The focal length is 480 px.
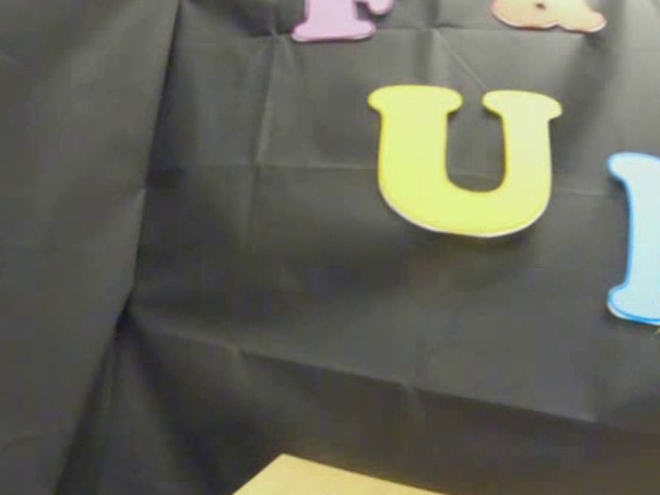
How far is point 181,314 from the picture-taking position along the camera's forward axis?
95.3 centimetres

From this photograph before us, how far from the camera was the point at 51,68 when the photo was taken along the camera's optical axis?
77.3 centimetres

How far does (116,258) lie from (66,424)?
1.428ft

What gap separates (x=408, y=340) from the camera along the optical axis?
802 mm

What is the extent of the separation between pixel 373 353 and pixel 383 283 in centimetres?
14.1

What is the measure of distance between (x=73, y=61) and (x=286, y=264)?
2.187 feet

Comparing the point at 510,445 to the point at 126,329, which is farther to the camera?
the point at 126,329

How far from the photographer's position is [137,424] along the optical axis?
0.924 m

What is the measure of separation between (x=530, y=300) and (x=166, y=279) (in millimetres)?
734

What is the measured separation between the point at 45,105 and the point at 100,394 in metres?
0.731

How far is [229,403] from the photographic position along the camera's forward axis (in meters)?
0.875

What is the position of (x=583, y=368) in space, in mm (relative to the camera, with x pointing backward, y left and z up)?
(-703, -442, -190)

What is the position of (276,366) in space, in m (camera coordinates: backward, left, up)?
(-0.861, 0.098, -0.254)

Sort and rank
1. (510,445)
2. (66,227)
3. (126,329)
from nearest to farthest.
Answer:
(510,445) → (66,227) → (126,329)

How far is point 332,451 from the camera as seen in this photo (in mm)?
792

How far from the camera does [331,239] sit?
2.959ft

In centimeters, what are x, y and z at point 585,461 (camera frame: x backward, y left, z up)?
(-66.0, -47.1, -36.2)

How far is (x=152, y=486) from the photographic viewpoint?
893 millimetres

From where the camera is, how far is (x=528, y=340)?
745mm

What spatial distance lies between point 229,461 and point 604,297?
81.1 centimetres

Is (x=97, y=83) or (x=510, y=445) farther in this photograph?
(x=97, y=83)

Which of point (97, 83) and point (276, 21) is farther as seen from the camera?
point (276, 21)

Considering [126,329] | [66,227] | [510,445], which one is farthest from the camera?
[126,329]
